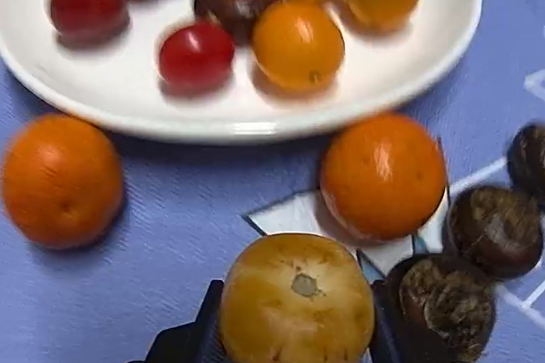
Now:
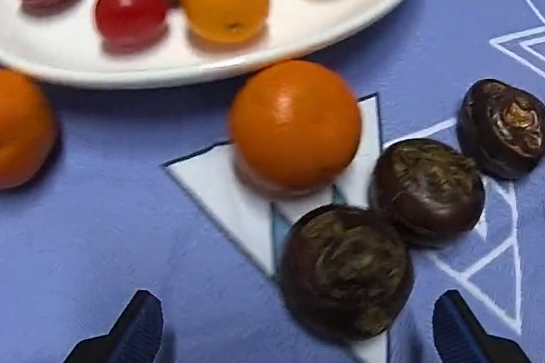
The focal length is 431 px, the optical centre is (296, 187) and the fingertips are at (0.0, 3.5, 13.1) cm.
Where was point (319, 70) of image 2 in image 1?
[414, 126]
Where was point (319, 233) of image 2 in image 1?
[421, 282]
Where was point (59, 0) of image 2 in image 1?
[103, 35]
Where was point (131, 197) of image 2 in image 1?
[214, 252]
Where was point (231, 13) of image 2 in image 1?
[308, 62]
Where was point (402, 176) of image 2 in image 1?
[481, 221]
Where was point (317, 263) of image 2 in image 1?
[424, 309]
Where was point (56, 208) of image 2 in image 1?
[130, 267]
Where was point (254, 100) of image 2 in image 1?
[356, 157]
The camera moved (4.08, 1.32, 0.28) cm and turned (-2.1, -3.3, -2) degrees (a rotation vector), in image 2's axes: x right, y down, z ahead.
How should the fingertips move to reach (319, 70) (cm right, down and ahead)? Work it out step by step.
Match in image 1: (414, 126)
Lens distortion: small
Corrected for the turn = (414, 126) rotated by (2.1, 3.3, 2) degrees = (444, 113)
Parallax in x = 444 − 319 = 125 px
Pixels from centre = 444 − 296 = 148 px
Depth = (focal length × move right − pixels from centre × move ahead) / parallax = (431 × 4.08 − 148 × 0.28) / 125 = (1758.48 − 41.44) / 125 = 1717.04 / 125 = 13.7 cm
Right of the camera = (x − centre x) × depth / focal length = (319 − 296) × 13.7 / 431 = 0.7 cm
Down from the camera = (y − centre y) × depth / focal length = (70 − 187) × 13.7 / 431 = -3.7 cm
From the fingertips = (right, down, depth) − fingertips = (0.7, -3.7, 13.7) − (0.0, 3.5, 13.1) = (0.7, -7.2, 0.6) cm
Between the fingers? no
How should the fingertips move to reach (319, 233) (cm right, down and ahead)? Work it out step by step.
Match in image 1: (421, 282)
Lens distortion: small
Corrected for the turn = (421, 282) rotated by (2.1, 3.3, 2) degrees = (444, 272)
Parallax in x = 444 − 319 = 125 px
Pixels from centre = 444 − 296 = 148 px
Depth = (focal length × move right − pixels from centre × move ahead) / parallax = (431 × 4.08 − 148 × 0.28) / 125 = (1758.48 − 41.44) / 125 = 1717.04 / 125 = 13.7 cm
Right of the camera = (x − centre x) × depth / focal length = (319 − 296) × 13.7 / 431 = 0.7 cm
Down from the camera = (y − centre y) × depth / focal length = (233 − 187) × 13.7 / 431 = 1.5 cm
From the fingertips = (right, down, depth) − fingertips = (0.7, 1.5, 13.7) − (0.0, 3.5, 13.1) = (0.7, -2.0, 0.6) cm
Between the fingers? maybe
